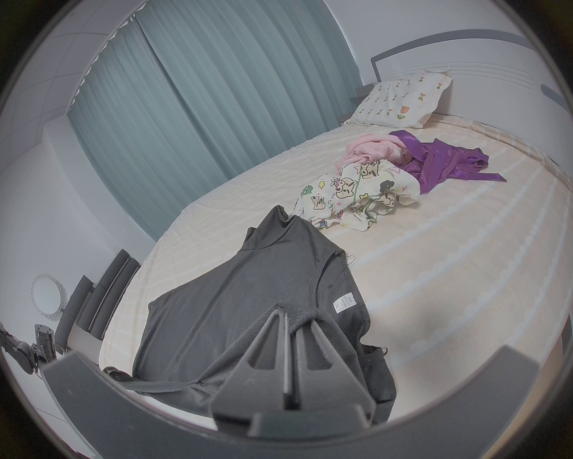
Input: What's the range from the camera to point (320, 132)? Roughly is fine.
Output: ~137cm
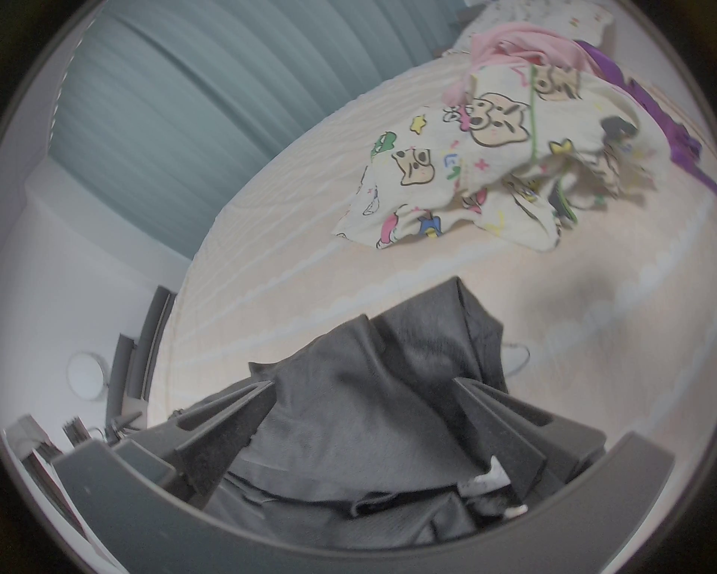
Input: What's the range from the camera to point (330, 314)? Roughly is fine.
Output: ~17cm
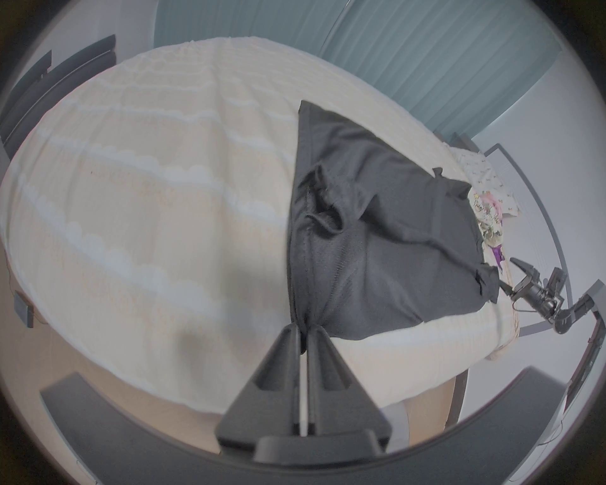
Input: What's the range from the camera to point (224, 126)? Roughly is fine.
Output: ~14cm
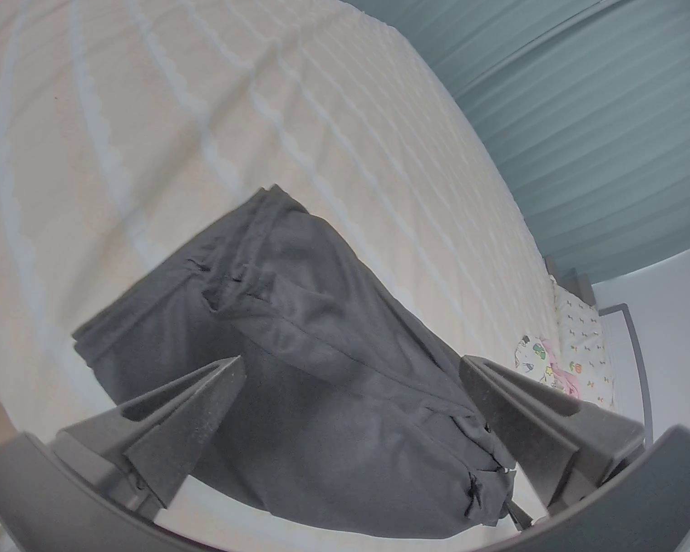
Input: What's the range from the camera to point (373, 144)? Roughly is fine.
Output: ~29cm
